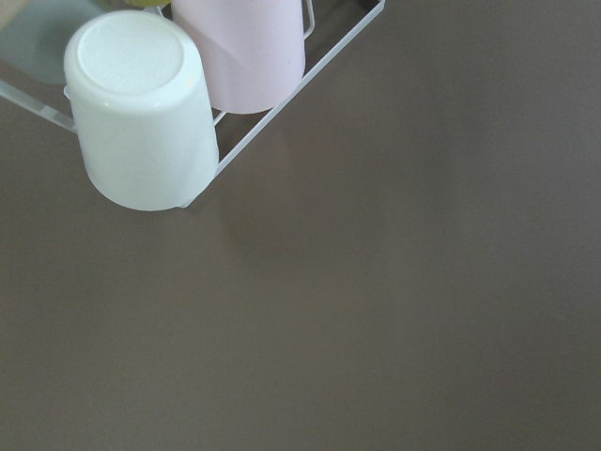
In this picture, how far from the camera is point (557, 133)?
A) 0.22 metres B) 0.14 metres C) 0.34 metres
C)
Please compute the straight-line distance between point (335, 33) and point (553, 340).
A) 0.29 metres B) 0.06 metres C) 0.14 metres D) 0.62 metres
A)
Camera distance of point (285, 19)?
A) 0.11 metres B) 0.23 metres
B)
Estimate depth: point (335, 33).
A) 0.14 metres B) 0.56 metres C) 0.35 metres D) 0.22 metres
C)
